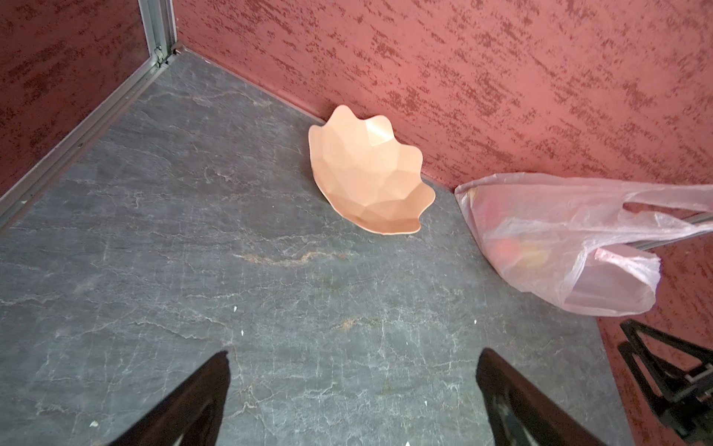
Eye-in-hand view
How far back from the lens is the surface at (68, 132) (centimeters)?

35.6

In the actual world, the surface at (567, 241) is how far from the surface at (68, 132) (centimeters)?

76.3

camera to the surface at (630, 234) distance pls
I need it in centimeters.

33.9

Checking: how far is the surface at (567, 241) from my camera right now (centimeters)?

40.0

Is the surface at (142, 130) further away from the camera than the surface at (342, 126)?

No

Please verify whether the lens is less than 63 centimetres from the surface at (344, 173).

Yes

